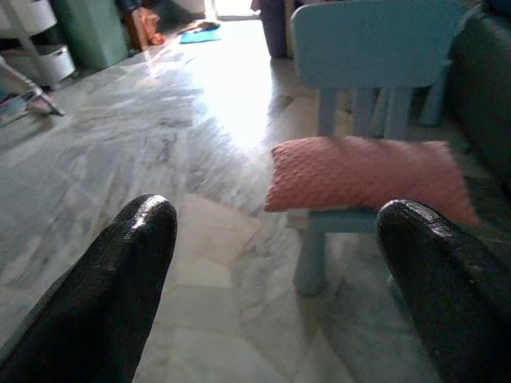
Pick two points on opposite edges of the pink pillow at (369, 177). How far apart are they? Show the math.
Real size ~ 40.6 cm
Edge pixels: (274, 171), (464, 183)
Size in pixels = sqrt((464 - 274)**2 + (183 - 171)**2) = 190 px
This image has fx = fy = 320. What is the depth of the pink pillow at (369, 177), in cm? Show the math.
Distance from the camera = focal length * real size / size in pixels = 320 * 40.6 / 190 = 68.4 cm
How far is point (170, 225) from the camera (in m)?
0.10
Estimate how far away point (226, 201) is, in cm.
121.9
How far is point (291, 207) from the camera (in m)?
0.71
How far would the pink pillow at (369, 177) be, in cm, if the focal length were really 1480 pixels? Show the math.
Distance from the camera = focal length * real size / size in pixels = 1480 * 40.6 / 190 = 316.3 cm
